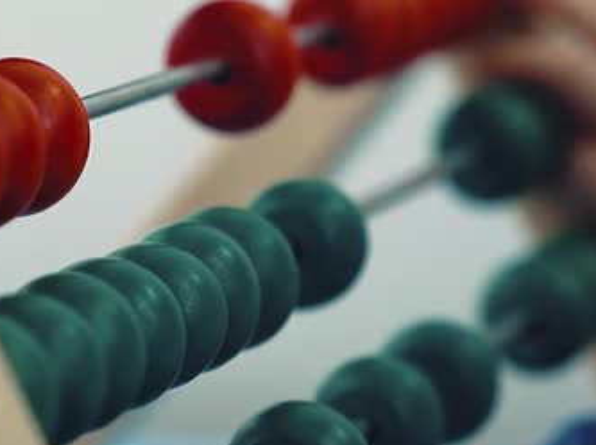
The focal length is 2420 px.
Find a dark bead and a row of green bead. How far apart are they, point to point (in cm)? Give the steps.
Dark bead: at (106, 331), depth ≈ 41.7 cm
Row of green bead: at (174, 302), depth ≈ 43.4 cm
Offset across the image ≈ 1.1 cm
Depth offset = 43.4 - 41.7 = 1.7 cm
Total distance = √(offset across the image² + depth offset²) = √(1.1² + 1.7²) = 2.0 cm
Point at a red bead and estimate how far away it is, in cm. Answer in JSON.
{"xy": [13, 133], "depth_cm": 43.1}
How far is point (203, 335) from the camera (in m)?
0.445
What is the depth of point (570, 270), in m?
0.641
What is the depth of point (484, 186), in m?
0.649
